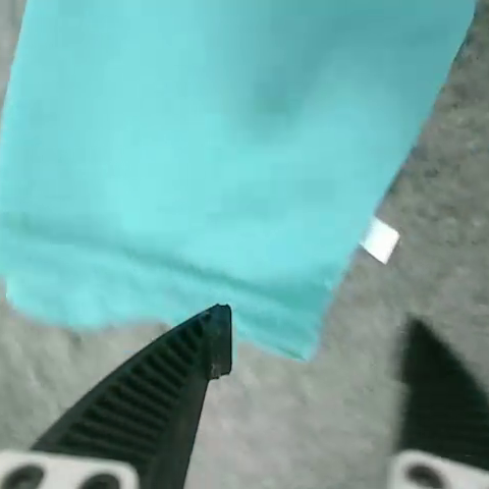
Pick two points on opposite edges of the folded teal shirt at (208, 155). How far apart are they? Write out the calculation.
Real size ≈ 16.9 cm
Edges: (0, 127), (391, 180)
Size in pixels = √((391 - 0)² + (180 - 127)²) = 395 px
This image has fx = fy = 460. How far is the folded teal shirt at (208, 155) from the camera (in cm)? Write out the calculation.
Distance from the camera = focal length · real size / size in pixels = 460 · 16.9 / 395 = 19.7 cm
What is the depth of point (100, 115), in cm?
19.5
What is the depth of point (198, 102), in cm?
19.1
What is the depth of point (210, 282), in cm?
21.9
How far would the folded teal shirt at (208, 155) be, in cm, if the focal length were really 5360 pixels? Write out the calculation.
Distance from the camera = focal length · real size / size in pixels = 5360 · 16.9 / 395 = 229.3 cm
